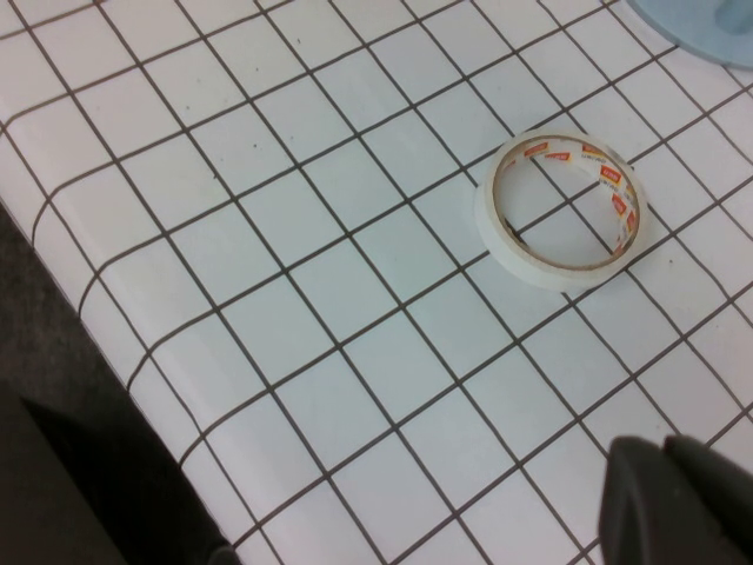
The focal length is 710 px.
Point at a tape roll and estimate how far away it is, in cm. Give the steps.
Pixel: (577, 150)
Edges: (498, 153), (622, 267)
Span in pixels = √((622 − 498)² + (267 − 153)²) = 168 px
Actual span ≈ 8.8 cm
Distance from the camera = focal length × actual span ÷ span in pixels = 710 × 8.8 ÷ 168 = 37.2 cm
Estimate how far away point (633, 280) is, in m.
0.39
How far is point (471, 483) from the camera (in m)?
0.33
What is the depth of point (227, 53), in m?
0.40
